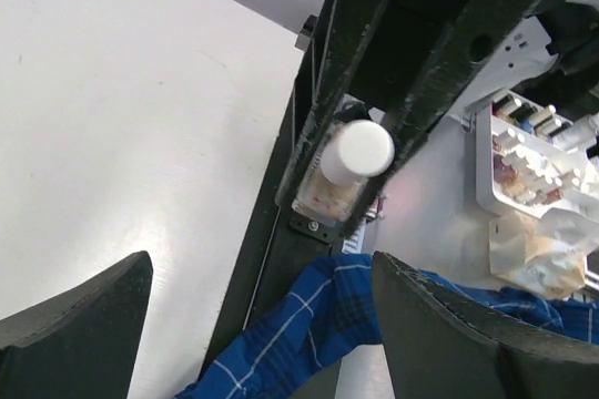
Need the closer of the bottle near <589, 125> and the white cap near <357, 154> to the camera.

It looks like the white cap is nearer.

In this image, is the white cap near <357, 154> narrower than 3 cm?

yep

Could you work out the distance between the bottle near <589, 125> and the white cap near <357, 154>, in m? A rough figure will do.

I get 0.87 m.

